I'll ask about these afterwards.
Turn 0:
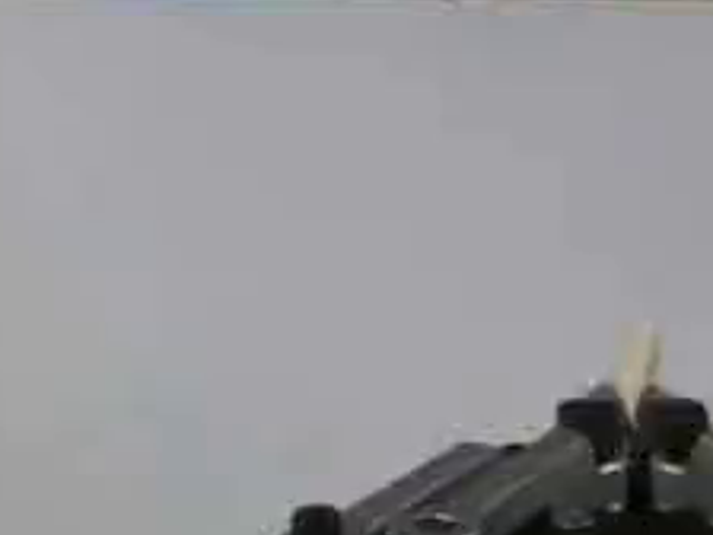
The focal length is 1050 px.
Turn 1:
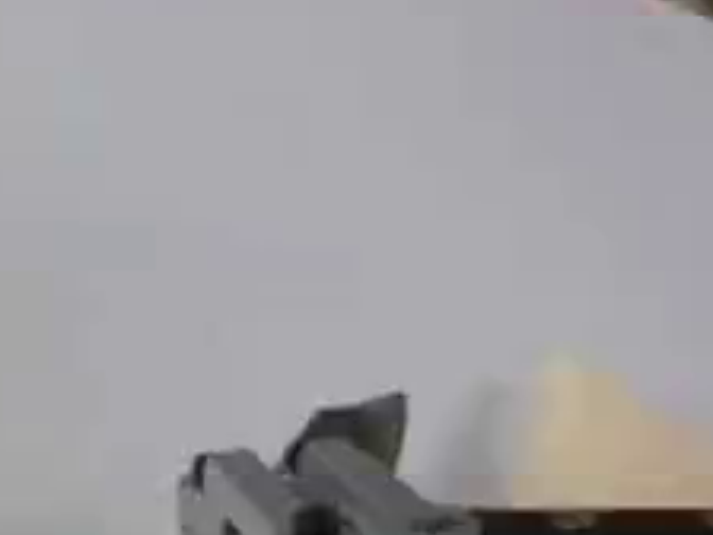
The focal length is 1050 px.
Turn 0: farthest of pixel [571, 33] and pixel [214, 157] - Pixel [571, 33]
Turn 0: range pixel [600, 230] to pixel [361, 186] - 9.6 cm
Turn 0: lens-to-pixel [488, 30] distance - 53.0 cm
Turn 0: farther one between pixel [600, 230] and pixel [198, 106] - Pixel [198, 106]
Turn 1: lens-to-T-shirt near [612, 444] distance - 31.5 cm
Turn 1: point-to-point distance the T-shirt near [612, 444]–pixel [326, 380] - 8.8 cm
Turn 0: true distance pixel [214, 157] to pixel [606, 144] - 16.3 cm
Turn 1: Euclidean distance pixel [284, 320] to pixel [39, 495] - 8.4 cm
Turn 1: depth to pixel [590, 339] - 35.2 cm
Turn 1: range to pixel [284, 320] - 31.9 cm
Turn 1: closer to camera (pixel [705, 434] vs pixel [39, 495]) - Pixel [39, 495]
